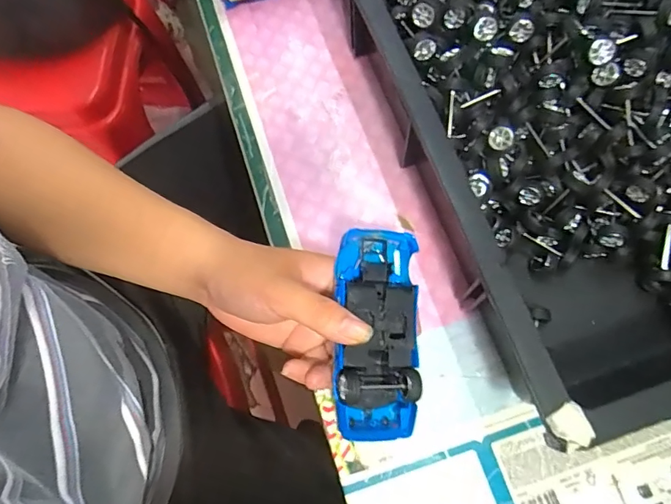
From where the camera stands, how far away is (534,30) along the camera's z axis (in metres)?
0.339

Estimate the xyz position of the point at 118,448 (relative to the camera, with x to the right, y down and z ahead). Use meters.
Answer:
(-0.141, 0.127, 0.301)

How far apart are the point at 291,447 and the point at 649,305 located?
1.154 ft

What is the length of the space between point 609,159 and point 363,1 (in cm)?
21.6

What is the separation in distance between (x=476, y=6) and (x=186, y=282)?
0.301 meters

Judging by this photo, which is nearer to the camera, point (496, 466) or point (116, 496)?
point (116, 496)

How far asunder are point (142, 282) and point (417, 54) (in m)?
0.263

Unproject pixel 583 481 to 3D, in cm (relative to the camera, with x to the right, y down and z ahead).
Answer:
(17.5, 16.2, 32.6)

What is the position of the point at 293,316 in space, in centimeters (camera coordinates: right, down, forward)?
(-2.5, 3.9, 27.7)

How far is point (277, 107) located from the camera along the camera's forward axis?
0.423 metres

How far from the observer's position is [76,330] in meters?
0.321

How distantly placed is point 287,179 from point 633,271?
0.291 metres

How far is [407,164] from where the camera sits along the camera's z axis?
0.394 meters

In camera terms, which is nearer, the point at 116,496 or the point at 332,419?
the point at 116,496

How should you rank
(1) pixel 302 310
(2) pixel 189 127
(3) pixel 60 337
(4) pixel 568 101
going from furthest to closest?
(2) pixel 189 127 → (4) pixel 568 101 → (3) pixel 60 337 → (1) pixel 302 310

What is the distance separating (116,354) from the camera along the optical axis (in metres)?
0.340

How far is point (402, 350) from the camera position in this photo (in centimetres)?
29.4

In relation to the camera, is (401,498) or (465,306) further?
(465,306)

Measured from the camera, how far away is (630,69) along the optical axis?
1.104 ft

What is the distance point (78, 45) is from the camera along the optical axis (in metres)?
0.716

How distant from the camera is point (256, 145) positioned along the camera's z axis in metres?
0.412

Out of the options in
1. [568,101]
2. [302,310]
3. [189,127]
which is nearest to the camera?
[302,310]

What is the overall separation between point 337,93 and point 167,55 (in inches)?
24.53
